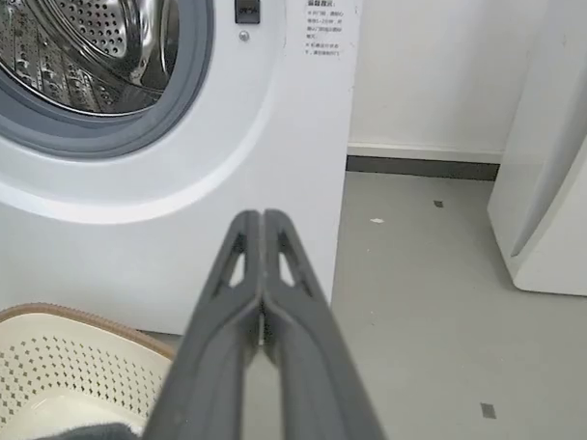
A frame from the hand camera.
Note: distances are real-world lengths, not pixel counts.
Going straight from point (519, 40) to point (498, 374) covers 57 centimeters.
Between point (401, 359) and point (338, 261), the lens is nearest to point (401, 359).
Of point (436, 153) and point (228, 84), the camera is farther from point (436, 153).
